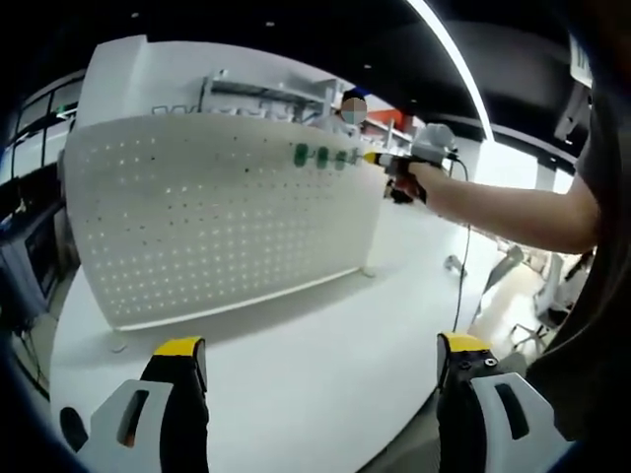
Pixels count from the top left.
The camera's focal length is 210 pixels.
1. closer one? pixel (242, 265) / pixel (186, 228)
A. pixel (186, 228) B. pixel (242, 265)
A
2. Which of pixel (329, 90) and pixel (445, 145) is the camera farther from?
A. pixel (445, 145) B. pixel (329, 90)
B
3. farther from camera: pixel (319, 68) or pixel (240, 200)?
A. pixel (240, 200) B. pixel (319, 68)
B
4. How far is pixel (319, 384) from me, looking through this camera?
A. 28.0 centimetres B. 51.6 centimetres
A
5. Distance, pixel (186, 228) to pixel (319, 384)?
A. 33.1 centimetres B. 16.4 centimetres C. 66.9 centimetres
A
